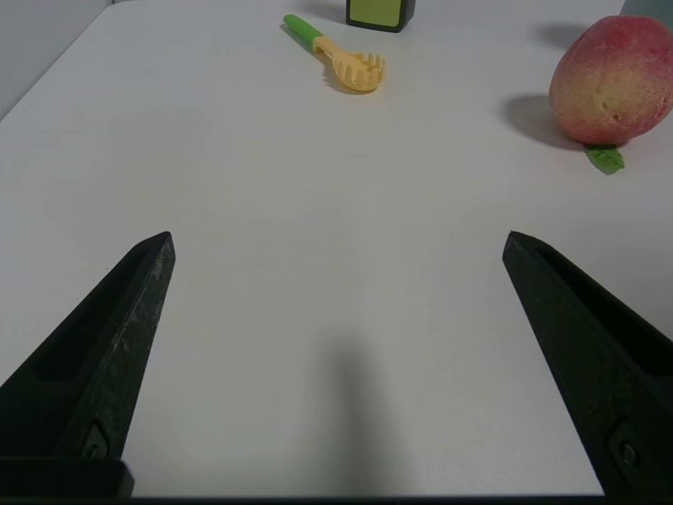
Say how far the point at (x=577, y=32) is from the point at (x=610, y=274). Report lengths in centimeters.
37.0 cm
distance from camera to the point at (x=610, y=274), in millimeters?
281 mm
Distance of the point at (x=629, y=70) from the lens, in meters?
0.313 m
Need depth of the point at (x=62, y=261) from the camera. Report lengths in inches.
11.1 in
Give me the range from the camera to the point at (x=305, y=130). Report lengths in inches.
15.2 in
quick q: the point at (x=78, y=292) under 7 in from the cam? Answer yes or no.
No
